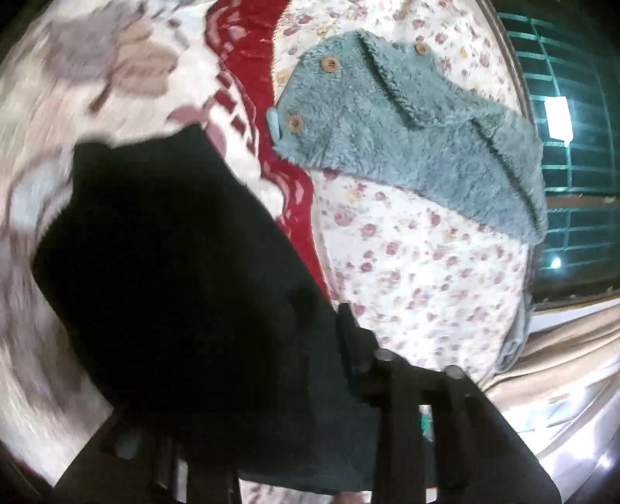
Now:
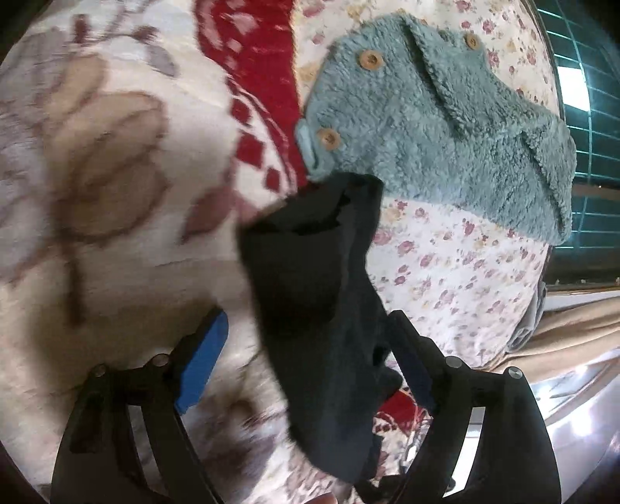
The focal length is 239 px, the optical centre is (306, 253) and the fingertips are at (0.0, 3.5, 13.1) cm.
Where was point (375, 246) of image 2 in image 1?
[337, 226]
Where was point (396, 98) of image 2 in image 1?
[351, 91]
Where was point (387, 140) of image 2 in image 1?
[342, 123]
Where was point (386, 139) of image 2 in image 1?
[341, 122]
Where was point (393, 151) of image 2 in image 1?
[347, 131]
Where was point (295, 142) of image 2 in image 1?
[265, 119]
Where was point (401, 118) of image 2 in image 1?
[354, 107]
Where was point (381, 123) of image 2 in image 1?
[337, 110]
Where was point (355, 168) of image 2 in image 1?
[314, 146]
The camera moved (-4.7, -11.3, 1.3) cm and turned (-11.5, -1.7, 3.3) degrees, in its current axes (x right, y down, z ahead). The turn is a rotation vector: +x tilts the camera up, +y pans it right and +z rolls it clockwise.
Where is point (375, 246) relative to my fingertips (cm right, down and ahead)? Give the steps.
In image 1: (337, 226)
Lens distortion: small
With the camera's turn undone = (337, 226) rotated by (11.5, 1.7, -3.3) degrees = (343, 173)
Parallax in y = 173 - 246 = -73 px
Pixels from centre = 173 - 253 = -80 px
Depth = (focal length * move down - pixels from centre * move ahead) / parallax = (239 * (-11.3) - (-80) * 1.3) / (-73) = (-2700.7 - (-104)) / (-73) = -2596.7 / (-73) = 35.6 cm
Right of the camera ≈ 10.5 cm
Down from the camera ≈ -1.1 cm
From the fingertips = (right, down, depth) - fingertips = (10.5, -1.1, 35.6) - (0.0, 3.5, 13.1) = (10.5, -4.6, 22.5) cm
Between the fingers? no
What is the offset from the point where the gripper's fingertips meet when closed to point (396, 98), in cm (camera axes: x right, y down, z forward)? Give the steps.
In image 1: (351, 91)
Lens distortion: too large to triangulate
Depth by eye ≈ 22.2 cm
Right of the camera ≈ 10.6 cm
Down from the camera ≈ -18.2 cm
From the fingertips = (right, down, depth) - fingertips = (10.6, -18.2, 22.2) - (0.0, 3.5, 13.1) = (10.6, -21.7, 9.1) cm
Between the fingers? no
